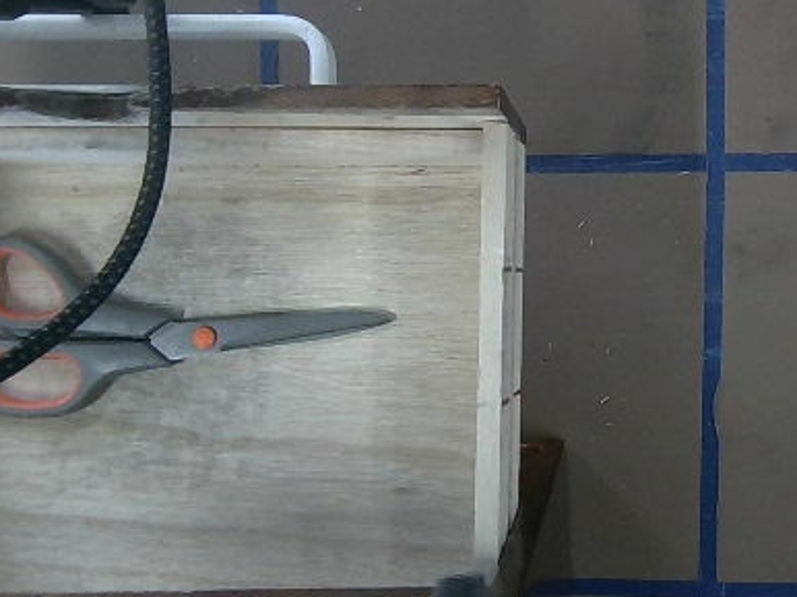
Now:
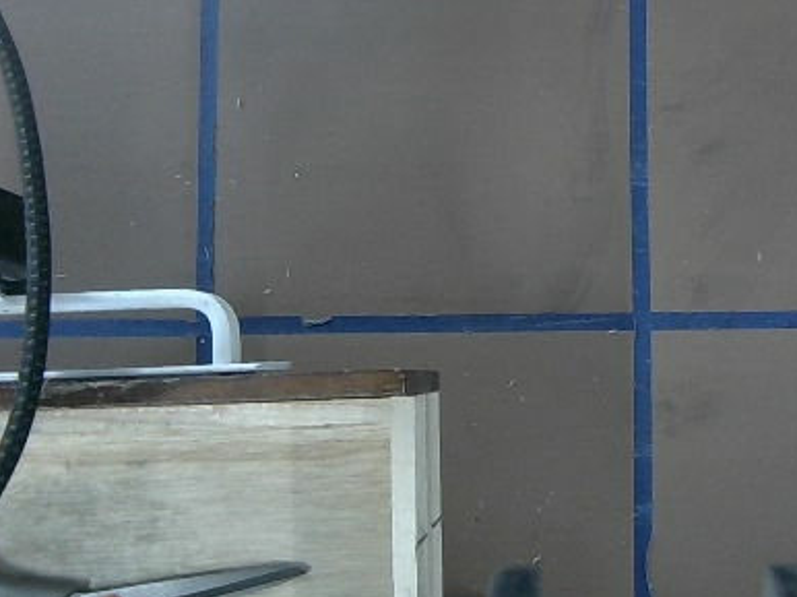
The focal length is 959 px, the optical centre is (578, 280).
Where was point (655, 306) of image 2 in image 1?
[729, 147]
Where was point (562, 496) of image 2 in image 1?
[631, 339]
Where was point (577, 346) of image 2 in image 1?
[647, 187]
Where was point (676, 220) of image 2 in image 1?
[753, 55]
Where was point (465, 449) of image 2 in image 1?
[534, 290]
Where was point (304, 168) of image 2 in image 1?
[367, 1]
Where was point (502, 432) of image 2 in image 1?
[571, 274]
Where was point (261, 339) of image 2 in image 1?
hidden
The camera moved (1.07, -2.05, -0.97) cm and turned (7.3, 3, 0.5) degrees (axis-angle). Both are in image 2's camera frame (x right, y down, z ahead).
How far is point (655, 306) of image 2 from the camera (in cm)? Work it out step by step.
In image 1: (729, 147)
Lens distortion: small
With the camera's turn undone = (729, 147) rotated by (-7.3, -3, -0.5) degrees = (676, 269)
Shift in y = 269 - 306 = -37 px
Pixels from centre = 269 - 280 = -11 px
Depth = (focal length · move down - pixels from centre · move ahead) / shift = (959 · (-2.05) - (-11) · (-0.97)) / (-37) = (-1965.95 - 10.67) / (-37) = -1976.62 / (-37) = 53.4 cm
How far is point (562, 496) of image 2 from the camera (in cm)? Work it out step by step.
In image 1: (631, 339)
Lens distortion: small
With the camera's turn undone = (631, 339) rotated by (-7.3, -3, -0.5) degrees = (582, 463)
Shift in y = 463 - 496 = -33 px
Pixels from centre = 463 - 280 = 183 px
Depth = (focal length · move down - pixels from centre · move ahead) / shift = (959 · (-2.05) - 183 · (-0.97)) / (-33) = (-1965.95 - (-177.51)) / (-33) = -1788.44 / (-33) = 54.2 cm
